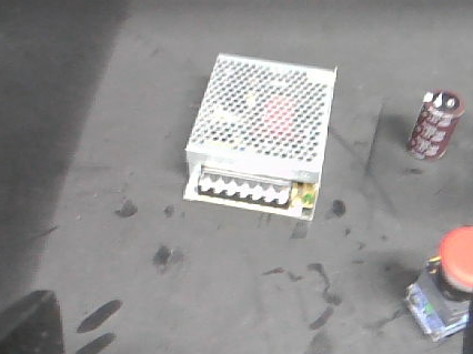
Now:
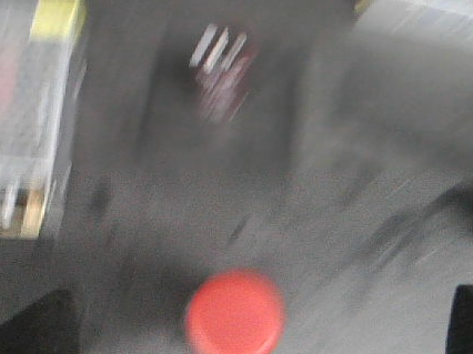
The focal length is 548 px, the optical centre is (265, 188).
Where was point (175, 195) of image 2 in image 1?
[395, 210]
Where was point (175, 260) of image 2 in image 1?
[397, 254]
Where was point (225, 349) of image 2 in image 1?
[470, 275]
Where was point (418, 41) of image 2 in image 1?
out of view
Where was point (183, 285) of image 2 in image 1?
[404, 273]
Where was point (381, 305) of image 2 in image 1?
out of view
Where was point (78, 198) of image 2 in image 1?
[323, 203]
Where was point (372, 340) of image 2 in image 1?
out of view
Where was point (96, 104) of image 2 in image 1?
[334, 146]
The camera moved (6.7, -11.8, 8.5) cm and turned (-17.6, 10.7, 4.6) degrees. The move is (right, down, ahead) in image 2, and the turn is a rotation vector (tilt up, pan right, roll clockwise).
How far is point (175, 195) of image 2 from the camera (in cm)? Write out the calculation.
Same point in image 1: (395, 210)
Lens distortion: small
With the camera's turn undone = (395, 210) rotated by (17.6, -10.7, -4.6) degrees = (287, 33)
Shift in y = 33 - 195 = -162 px
Pixels from centre = 33 - 188 = -155 px
Depth = (focal length * move down - pixels from centre * move ahead) / shift = (548 * (-11.8) - (-155) * 8.5) / (-162) = (-6466.4 - (-1317.5)) / (-162) = -5148.9 / (-162) = 31.8 cm
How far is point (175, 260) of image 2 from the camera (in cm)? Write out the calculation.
Same point in image 1: (397, 254)
Lens distortion: small
With the camera's turn undone = (397, 254) rotated by (17.6, -10.7, -4.6) degrees = (291, 78)
Shift in y = 78 - 260 = -182 px
Pixels from centre = 78 - 188 = -110 px
Depth = (focal length * move down - pixels from centre * move ahead) / shift = (548 * (-11.8) - (-110) * 8.5) / (-182) = (-6466.4 - (-935)) / (-182) = -5531.4 / (-182) = 30.4 cm
